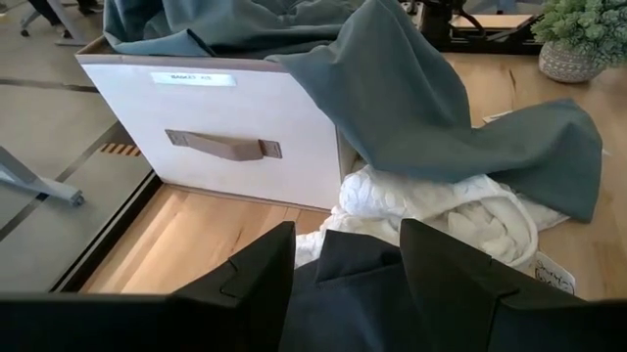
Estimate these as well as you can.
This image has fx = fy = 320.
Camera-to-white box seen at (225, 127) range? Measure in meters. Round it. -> 0.34 m
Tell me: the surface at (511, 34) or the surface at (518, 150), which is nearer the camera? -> the surface at (518, 150)
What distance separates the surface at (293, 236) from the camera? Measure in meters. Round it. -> 0.10 m
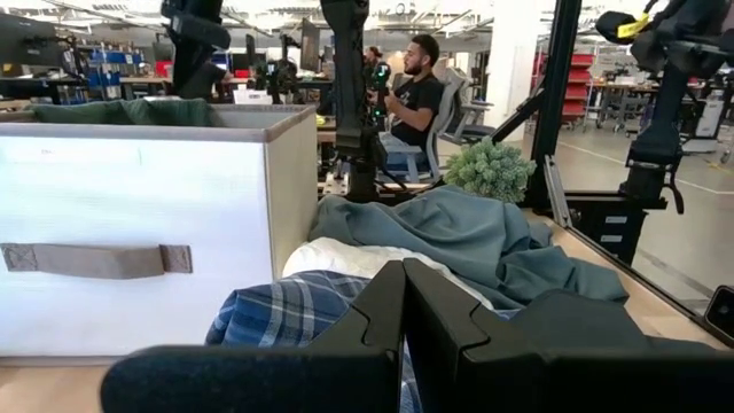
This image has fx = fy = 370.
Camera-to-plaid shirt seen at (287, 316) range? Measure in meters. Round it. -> 0.18 m
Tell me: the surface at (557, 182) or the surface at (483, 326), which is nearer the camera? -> the surface at (483, 326)
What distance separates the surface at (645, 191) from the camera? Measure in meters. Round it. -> 0.78 m
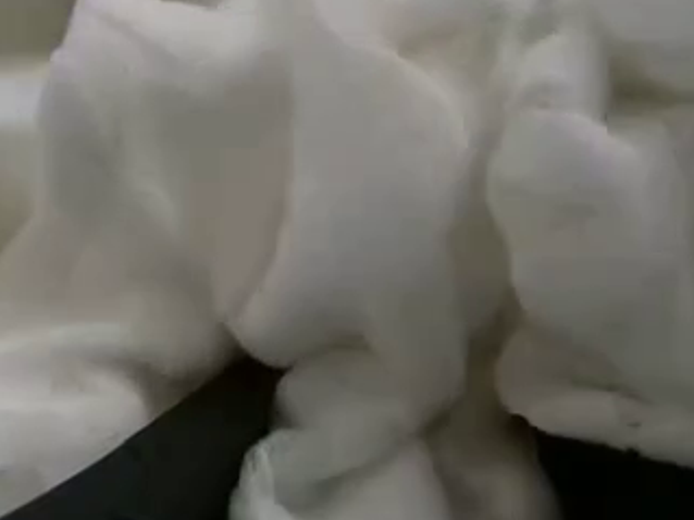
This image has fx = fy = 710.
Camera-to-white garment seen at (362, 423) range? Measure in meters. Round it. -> 0.08 m
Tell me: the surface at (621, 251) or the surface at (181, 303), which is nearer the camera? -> the surface at (621, 251)
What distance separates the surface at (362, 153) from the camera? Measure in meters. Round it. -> 0.08 m
